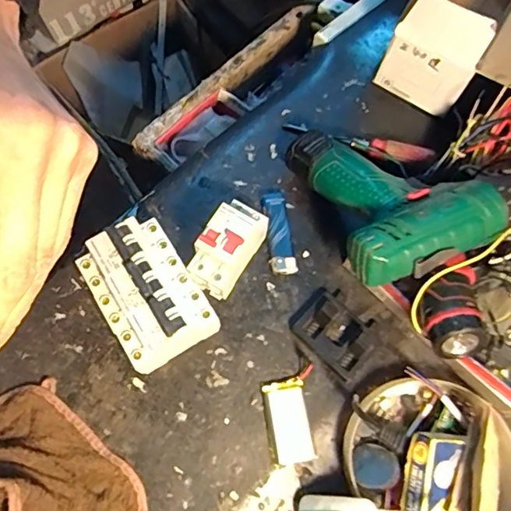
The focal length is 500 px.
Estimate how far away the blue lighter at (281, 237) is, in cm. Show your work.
Edges: (269, 190), (286, 275)
Real size ≈ 8.2 cm
Size in pixels = √((286 − 269)² + (275 − 190)²) = 87 px
Distance from the camera = focal length × real size / size in pixels = 500 × 8.2 / 87 = 47.1 cm
